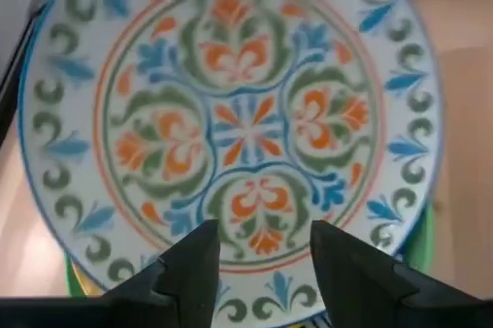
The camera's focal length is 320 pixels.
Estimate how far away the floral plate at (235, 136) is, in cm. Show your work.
Real size ≈ 20.5 cm
Edges: (27, 174), (434, 174)
Size in pixels = 434 − 27 = 407 px
Depth = focal length × real size ÷ size in pixels = 320 × 20.5 ÷ 407 = 16.1 cm
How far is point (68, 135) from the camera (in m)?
0.15
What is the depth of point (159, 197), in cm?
16.2
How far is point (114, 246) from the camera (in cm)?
15.3
